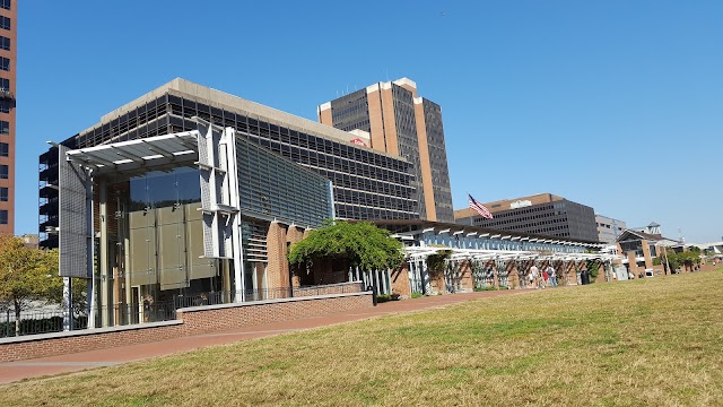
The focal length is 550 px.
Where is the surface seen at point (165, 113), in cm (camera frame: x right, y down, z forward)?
(-2362, -1083, 6650)

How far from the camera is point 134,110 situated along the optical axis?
228 feet

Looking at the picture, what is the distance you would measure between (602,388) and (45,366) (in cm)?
1190

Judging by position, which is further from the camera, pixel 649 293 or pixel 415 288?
pixel 415 288

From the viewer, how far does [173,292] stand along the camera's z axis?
23016mm

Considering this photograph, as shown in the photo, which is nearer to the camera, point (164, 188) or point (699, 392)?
point (699, 392)

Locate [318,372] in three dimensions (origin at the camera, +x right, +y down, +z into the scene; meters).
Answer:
(-0.58, 2.24, 7.30)

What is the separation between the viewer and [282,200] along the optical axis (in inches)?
1157

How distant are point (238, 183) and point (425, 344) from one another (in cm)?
1688

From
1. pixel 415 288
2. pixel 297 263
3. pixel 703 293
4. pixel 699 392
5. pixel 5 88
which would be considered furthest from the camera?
pixel 5 88

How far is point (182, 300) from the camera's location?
22219 millimetres

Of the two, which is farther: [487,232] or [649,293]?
[487,232]

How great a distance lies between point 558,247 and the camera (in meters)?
72.4

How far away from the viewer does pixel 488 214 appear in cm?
5531

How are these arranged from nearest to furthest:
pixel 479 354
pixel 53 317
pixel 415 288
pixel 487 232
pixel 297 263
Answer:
pixel 479 354
pixel 53 317
pixel 297 263
pixel 415 288
pixel 487 232

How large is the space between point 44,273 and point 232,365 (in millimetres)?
37180

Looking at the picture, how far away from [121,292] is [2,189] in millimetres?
58881

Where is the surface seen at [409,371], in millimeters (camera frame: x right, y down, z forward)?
(585, 2045, 6727)

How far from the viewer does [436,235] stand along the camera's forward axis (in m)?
48.0

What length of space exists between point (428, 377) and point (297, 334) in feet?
26.7

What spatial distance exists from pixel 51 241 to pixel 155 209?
6480 centimetres

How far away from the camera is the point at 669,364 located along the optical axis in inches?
225

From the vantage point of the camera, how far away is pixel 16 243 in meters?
41.6
